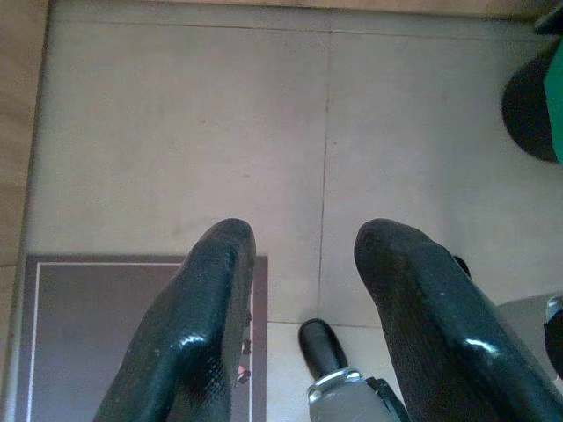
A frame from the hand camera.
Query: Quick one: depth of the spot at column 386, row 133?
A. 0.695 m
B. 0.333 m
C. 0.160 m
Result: A
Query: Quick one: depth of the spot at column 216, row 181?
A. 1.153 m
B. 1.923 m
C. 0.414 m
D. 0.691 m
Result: D
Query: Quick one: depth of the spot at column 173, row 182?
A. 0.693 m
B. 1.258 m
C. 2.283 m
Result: A
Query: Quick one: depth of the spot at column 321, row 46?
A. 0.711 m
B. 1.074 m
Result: A
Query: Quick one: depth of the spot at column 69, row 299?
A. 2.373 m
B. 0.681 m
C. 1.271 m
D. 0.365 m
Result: B
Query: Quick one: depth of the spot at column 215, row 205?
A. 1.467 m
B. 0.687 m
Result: B
